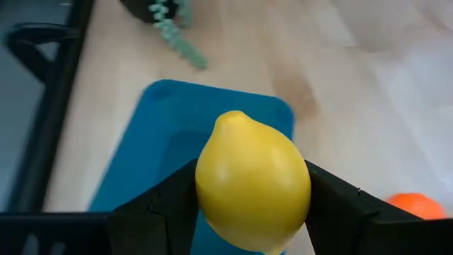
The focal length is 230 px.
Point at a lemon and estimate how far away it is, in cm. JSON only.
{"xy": [253, 191], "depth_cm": 7.0}
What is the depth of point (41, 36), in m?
0.280
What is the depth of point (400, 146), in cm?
24.6
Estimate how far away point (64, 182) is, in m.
0.216
